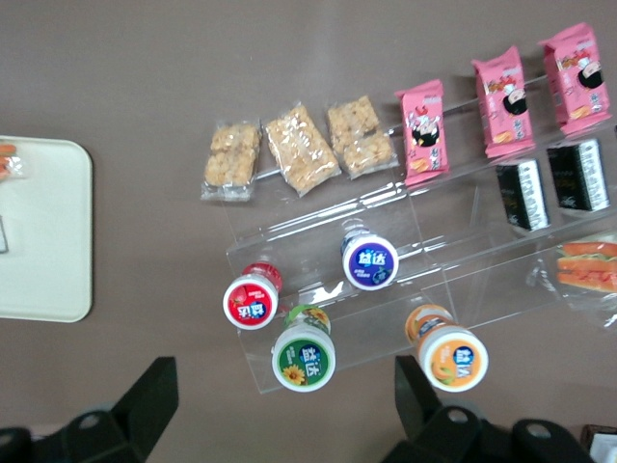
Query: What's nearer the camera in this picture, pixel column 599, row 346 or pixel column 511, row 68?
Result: pixel column 511, row 68
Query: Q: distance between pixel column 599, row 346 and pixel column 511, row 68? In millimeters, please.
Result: 429
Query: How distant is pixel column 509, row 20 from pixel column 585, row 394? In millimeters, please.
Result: 557
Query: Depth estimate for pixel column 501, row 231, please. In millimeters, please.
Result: 532
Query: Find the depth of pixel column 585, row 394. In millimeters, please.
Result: 560
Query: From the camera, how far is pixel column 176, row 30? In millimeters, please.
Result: 508
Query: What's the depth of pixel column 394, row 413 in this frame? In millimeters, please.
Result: 570
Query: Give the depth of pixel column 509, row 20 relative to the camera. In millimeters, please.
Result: 499
